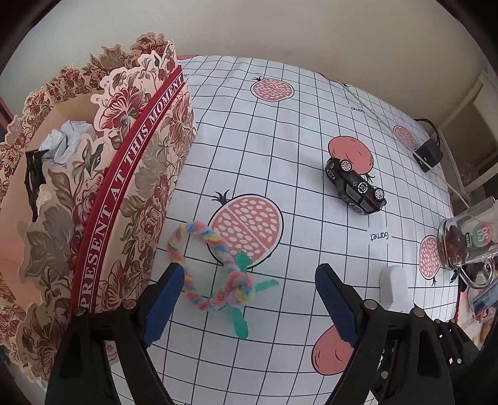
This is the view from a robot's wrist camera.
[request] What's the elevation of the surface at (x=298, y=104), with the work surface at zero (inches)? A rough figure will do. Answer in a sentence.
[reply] Its height is 0 inches.
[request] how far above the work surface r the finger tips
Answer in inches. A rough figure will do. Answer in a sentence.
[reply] I'd estimate 1 inch.
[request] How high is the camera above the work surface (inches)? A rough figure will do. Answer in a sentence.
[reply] The camera is at 6 inches.
